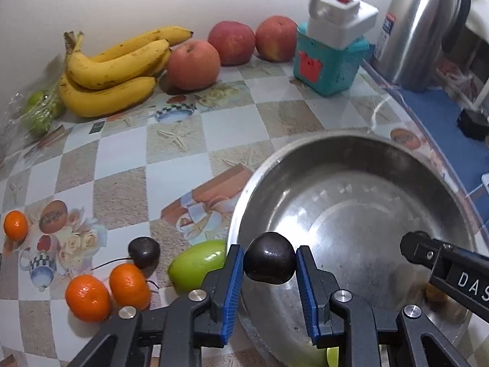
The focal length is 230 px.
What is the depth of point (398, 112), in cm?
29.5
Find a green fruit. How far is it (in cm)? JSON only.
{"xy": [198, 264], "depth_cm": 14.4}
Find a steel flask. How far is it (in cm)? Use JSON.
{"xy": [421, 23], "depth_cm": 24.6}
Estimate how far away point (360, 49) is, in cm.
23.9
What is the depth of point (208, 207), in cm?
20.1
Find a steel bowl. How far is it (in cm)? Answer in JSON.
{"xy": [358, 145], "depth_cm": 21.9}
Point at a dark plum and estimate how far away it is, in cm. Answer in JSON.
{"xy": [269, 259], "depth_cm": 11.2}
